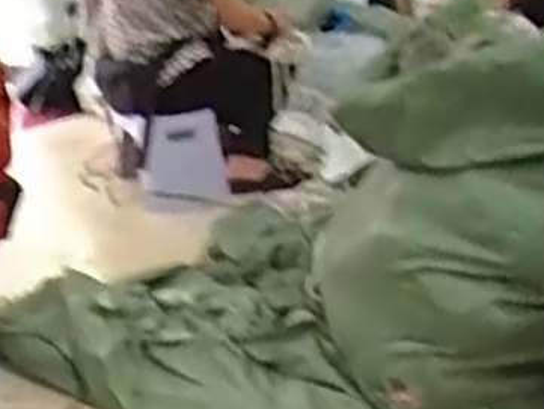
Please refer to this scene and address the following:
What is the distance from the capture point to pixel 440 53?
1563 millimetres

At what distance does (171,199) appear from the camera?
261.2 cm

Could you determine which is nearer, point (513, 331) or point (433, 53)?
point (513, 331)

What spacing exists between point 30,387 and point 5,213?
12.95 inches

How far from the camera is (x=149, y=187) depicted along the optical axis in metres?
2.691

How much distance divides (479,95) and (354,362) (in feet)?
1.761

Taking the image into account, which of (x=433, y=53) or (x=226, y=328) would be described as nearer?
(x=433, y=53)

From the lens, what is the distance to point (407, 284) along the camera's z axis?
151.5 centimetres

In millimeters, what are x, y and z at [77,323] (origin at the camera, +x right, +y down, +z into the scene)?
(-369, 226, 1838)

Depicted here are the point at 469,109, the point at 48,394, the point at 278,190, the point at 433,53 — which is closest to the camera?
the point at 469,109

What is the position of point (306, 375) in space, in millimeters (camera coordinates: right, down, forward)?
(61, 297, 1678)

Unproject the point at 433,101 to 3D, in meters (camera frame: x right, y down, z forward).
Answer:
(0.234, -0.149, 1.383)

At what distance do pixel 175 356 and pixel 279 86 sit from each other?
1189mm

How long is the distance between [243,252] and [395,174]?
0.760 metres

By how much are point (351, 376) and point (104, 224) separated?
4.381ft

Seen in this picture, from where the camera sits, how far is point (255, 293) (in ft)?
6.653

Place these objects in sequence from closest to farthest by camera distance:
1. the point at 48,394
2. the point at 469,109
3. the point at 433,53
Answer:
1. the point at 469,109
2. the point at 433,53
3. the point at 48,394

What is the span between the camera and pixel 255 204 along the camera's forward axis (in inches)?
102.02

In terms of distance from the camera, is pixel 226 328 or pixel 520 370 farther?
pixel 226 328

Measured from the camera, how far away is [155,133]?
2.742m

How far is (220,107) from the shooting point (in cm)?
281.9

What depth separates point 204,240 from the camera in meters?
2.198

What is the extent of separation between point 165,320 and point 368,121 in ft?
2.214
